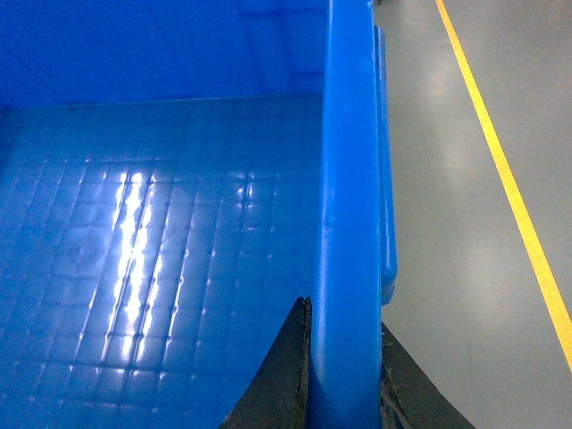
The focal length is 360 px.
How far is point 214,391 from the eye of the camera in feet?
0.747

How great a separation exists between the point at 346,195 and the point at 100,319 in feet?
0.786

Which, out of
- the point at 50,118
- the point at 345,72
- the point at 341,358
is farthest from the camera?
the point at 50,118

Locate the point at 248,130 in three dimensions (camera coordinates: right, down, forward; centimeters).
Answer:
(-3.7, -7.6, 30.4)

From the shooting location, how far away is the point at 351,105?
0.102 m

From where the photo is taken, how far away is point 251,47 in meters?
0.263

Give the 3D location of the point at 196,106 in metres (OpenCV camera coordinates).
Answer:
(-0.085, -0.102, 0.321)

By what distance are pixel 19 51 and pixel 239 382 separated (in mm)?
301

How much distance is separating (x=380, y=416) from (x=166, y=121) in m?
0.309

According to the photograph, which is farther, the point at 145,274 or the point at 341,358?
the point at 145,274

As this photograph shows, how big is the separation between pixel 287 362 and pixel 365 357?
1.6 cm

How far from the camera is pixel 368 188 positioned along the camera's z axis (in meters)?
0.090

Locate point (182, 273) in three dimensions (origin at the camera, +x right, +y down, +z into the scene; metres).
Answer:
(-0.080, 0.039, 0.264)

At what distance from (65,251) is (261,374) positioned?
0.915 ft

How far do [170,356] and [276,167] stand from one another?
158 millimetres

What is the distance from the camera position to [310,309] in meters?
0.088

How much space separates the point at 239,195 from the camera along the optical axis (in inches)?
11.20

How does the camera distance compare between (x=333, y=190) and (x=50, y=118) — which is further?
(x=50, y=118)

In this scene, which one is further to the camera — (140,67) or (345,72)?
(140,67)

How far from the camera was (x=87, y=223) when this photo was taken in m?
0.295

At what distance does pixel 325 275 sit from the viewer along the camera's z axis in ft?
0.273

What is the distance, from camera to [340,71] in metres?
0.109

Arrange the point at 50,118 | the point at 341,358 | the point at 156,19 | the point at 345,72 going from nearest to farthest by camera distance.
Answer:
1. the point at 341,358
2. the point at 345,72
3. the point at 156,19
4. the point at 50,118
